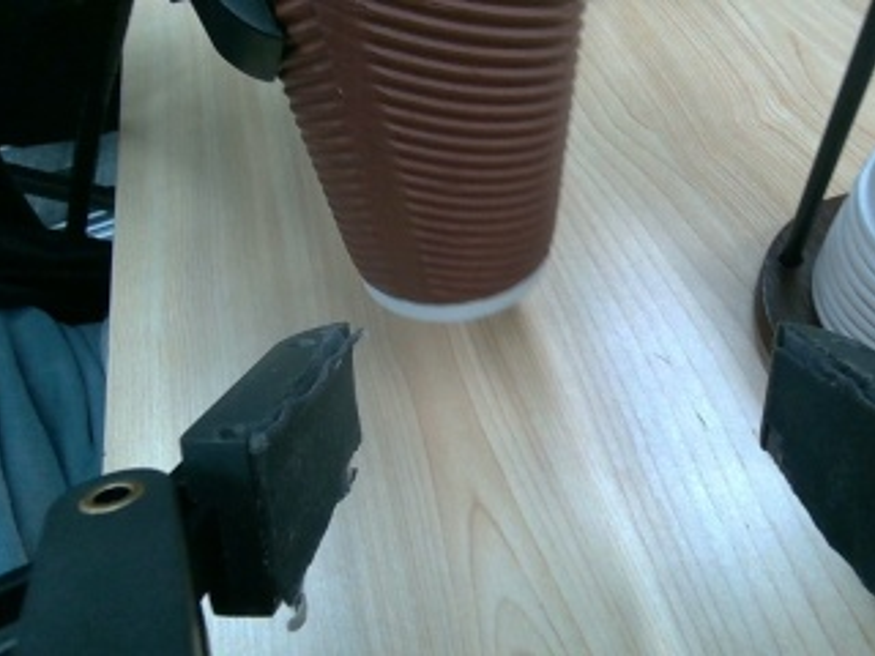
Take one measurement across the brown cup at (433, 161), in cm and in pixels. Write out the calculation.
Physical span ≈ 6.1 cm
Endpoints: (313, 161), (561, 161)
Apparent span = 561 - 313 = 248 px
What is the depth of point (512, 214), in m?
0.15
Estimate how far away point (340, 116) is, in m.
0.13
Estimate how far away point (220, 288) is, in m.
0.26
